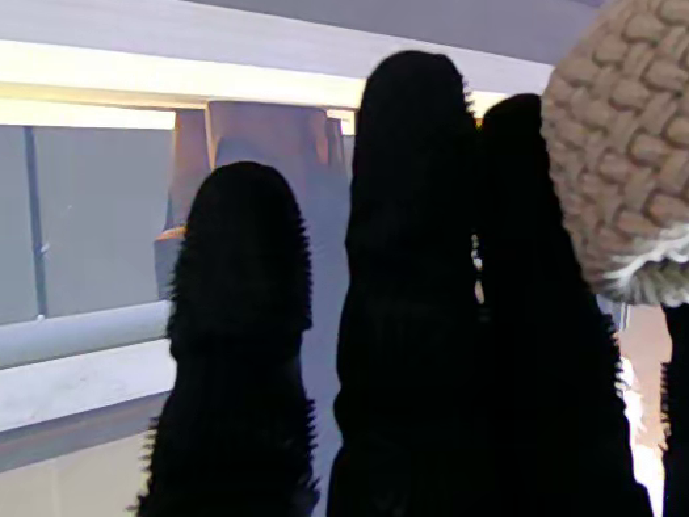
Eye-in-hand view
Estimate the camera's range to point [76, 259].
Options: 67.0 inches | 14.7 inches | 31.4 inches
14.7 inches
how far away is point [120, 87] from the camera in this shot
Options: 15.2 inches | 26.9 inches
15.2 inches
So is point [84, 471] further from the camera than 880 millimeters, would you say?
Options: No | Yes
No
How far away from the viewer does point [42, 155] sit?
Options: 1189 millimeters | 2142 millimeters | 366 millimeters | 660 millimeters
366 millimeters
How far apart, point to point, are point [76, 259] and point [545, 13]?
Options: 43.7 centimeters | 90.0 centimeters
43.7 centimeters
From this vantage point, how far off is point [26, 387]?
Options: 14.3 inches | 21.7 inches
14.3 inches
